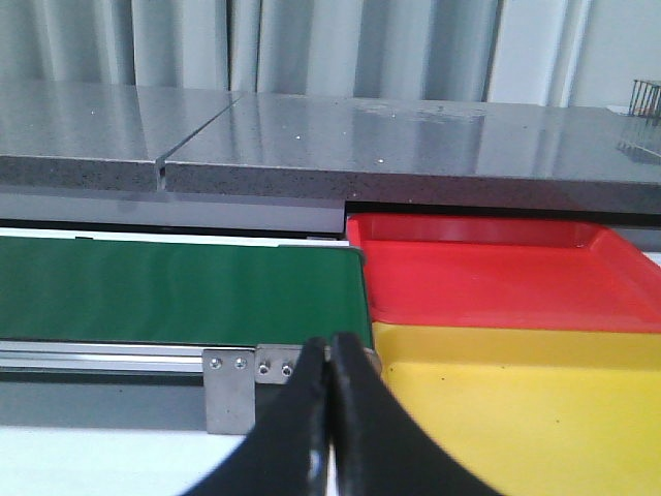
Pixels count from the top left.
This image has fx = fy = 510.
### Which one is farther, camera-wise: point (239,438) or point (157,202)?
(A) point (239,438) (B) point (157,202)
B

### the camera and point (70,339) more than 470 millimeters apart?
(A) No (B) Yes
A

### How much larger is the depth of point (540,224) than that of point (305,475)?
(A) 303 millimeters (B) 570 millimeters (C) 1075 millimeters
B

### What is the depth value of point (396,29)?
(A) 1177 millimeters (B) 674 millimeters (C) 2057 millimeters
A

### Estimate how far from the lens point (327,51) is.
(A) 1205 millimeters (B) 605 millimeters
A

### Let me check the distance from point (540,224) to point (305,475).
(A) 1368 millimeters (B) 632 millimeters
B

